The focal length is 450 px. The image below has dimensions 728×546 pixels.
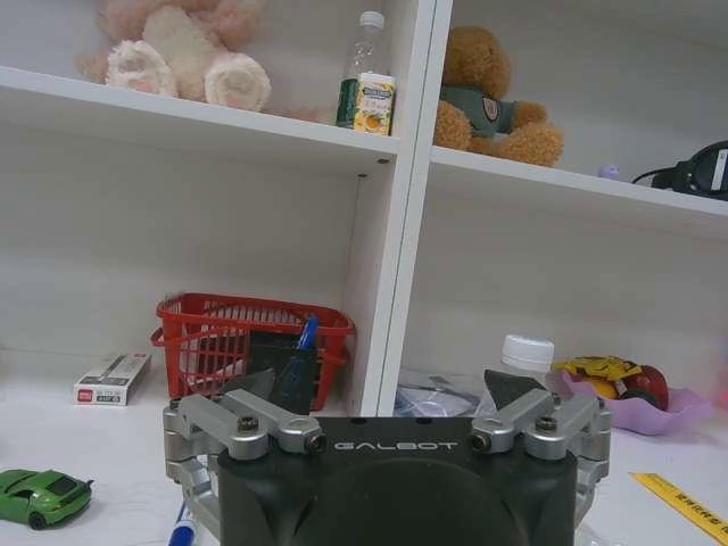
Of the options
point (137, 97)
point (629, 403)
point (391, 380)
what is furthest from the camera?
point (629, 403)

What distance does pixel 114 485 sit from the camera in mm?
365

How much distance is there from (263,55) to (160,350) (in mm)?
478

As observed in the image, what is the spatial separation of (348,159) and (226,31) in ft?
0.746

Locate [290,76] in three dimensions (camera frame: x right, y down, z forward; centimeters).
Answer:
(-10.5, -30.8, 68.2)

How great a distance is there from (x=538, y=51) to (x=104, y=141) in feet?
2.324

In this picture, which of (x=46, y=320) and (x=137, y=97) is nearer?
(x=137, y=97)

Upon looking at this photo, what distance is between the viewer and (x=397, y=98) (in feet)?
1.687

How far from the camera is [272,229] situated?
697 millimetres

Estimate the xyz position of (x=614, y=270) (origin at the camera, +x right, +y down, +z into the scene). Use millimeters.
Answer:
(470, -12, 812)

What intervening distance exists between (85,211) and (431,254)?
1.759ft

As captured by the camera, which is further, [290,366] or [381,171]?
[381,171]

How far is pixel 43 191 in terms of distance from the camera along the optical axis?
0.637 m

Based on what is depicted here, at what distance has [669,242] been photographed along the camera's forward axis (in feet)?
2.709

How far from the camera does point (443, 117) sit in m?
0.521

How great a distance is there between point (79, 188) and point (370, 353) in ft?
1.619

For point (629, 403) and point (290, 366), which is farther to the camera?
point (629, 403)

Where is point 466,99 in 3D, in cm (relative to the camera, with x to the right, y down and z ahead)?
(15.6, -25.5, 63.7)

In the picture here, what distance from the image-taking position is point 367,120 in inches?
20.49

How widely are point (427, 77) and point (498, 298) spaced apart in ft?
1.399

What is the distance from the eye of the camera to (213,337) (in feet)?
1.745

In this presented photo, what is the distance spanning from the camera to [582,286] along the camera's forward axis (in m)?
0.805

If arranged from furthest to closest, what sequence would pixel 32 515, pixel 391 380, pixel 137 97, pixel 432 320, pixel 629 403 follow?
pixel 432 320, pixel 629 403, pixel 391 380, pixel 137 97, pixel 32 515
